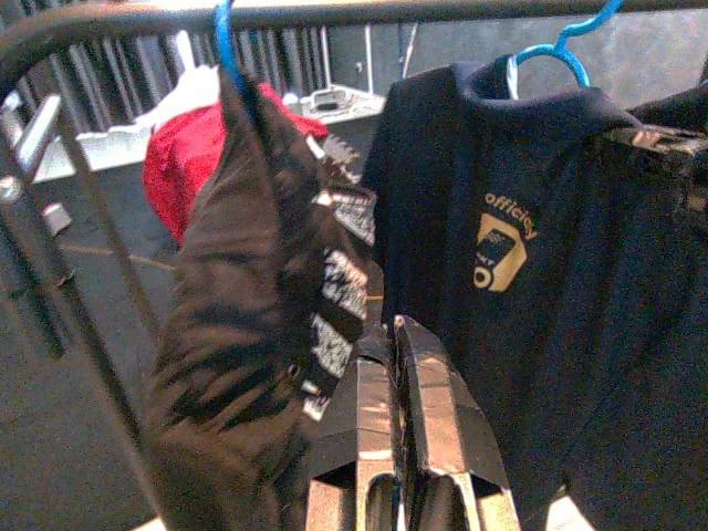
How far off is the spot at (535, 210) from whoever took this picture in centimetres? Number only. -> 33.9
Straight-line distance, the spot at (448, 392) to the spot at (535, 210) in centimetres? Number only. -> 29.1
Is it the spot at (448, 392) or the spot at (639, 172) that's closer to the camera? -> spot at (448, 392)
